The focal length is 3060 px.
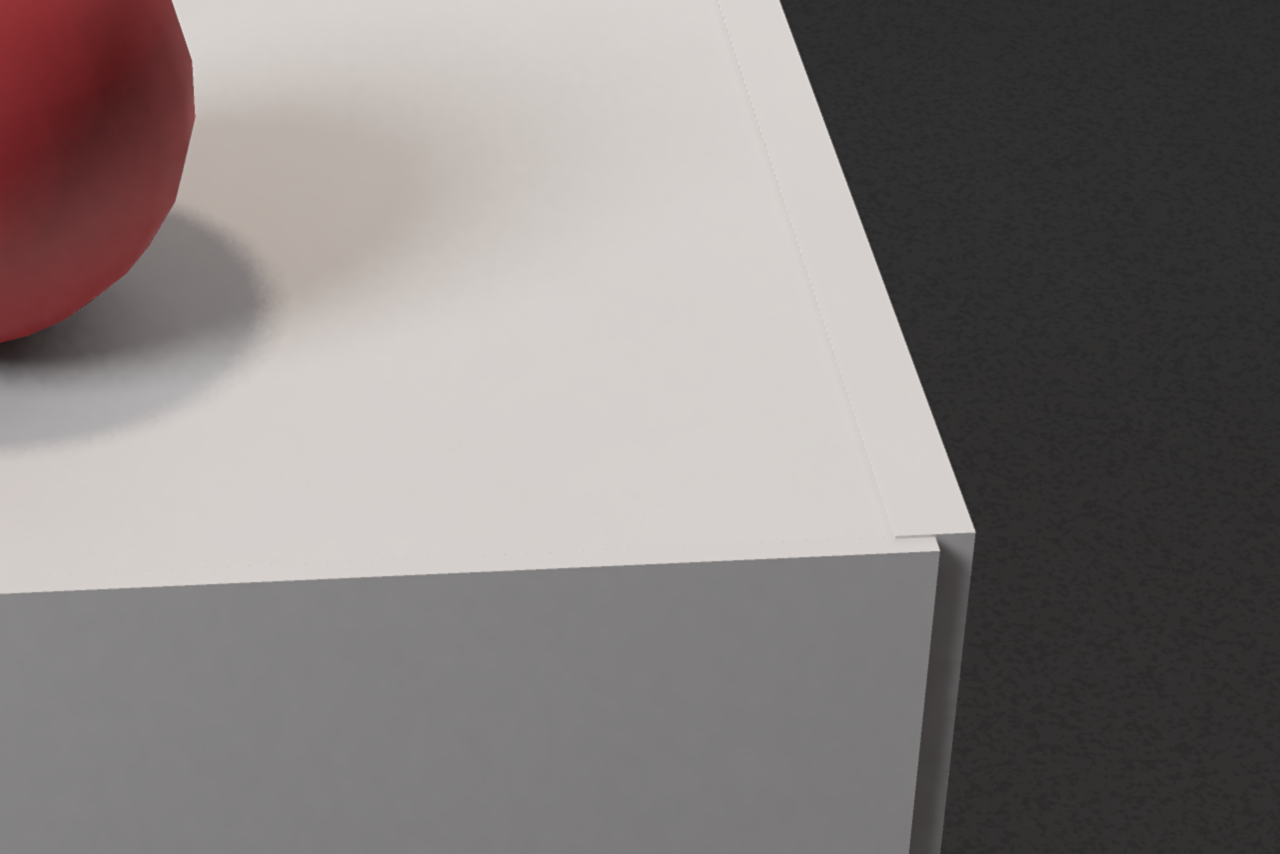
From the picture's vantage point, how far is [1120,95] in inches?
70.71

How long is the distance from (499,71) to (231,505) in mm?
147

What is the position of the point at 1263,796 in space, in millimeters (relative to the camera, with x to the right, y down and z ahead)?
(257, 152, 1261)

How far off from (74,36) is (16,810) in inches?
4.44

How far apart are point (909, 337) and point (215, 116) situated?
1033mm

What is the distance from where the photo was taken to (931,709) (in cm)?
46.2

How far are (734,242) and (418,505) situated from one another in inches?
3.69

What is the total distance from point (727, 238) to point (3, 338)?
12.4cm

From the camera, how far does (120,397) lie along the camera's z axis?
1.540 feet

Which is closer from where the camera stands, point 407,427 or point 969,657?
point 407,427

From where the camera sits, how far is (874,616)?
0.447 metres

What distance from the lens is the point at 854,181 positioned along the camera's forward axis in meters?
1.697

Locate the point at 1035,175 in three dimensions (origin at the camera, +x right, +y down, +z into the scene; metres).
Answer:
(0.221, -0.140, 1.709)

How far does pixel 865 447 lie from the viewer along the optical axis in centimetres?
46.3

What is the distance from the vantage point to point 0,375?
1.554 feet

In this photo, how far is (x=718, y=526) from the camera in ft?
1.461

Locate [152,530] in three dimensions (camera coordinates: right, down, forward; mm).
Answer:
(-70, 15, 440)

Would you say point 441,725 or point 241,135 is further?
point 241,135

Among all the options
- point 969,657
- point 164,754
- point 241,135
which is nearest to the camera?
point 164,754

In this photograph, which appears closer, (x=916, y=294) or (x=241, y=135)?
(x=241, y=135)

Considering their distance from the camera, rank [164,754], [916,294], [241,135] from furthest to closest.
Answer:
[916,294] → [241,135] → [164,754]

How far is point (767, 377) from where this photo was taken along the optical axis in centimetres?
48.0

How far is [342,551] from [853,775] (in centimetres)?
8.6
